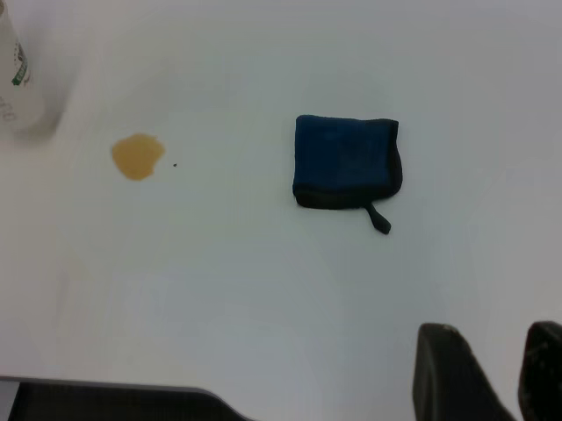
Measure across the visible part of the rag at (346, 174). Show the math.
Real span ≈ 11.5 cm
Endpoints: (294, 172), (402, 177)
Apparent span = √((402 - 294)² + (177 - 172)²) = 108 px
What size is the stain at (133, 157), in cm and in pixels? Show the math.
Real span ≈ 5.6 cm
Endpoints: (118, 168), (159, 141)
Apparent span = √((159 - 118)² + (168 - 141)²) = 49 px
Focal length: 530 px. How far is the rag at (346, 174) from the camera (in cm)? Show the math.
Distance = focal length × real span / apparent span = 530 × 11.5 / 108 = 56.4 cm
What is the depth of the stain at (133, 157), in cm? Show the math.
Distance = focal length × real span / apparent span = 530 × 5.6 / 49 = 60.6 cm
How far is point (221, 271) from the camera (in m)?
0.529
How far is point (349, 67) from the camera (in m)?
0.670
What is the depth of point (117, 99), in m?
0.664
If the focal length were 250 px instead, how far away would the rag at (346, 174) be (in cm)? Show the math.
Distance = focal length × real span / apparent span = 250 × 11.5 / 108 = 26.6 cm
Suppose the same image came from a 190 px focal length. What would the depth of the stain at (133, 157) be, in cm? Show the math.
Distance = focal length × real span / apparent span = 190 × 5.6 / 49 = 21.7 cm
